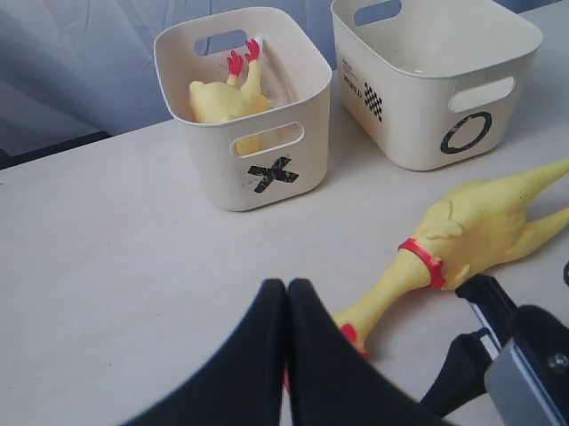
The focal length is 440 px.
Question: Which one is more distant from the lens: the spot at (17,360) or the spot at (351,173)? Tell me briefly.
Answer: The spot at (351,173) sits farther back.

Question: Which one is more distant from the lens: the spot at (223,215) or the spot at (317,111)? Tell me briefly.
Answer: The spot at (223,215) sits farther back.

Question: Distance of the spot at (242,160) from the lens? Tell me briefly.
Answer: I'd estimate 46 cm.

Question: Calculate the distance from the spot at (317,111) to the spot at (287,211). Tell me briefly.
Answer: Somewhere around 13 cm.

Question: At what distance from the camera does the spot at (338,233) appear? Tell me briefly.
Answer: About 49 cm from the camera.

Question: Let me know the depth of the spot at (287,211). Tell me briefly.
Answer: That's 53 cm.

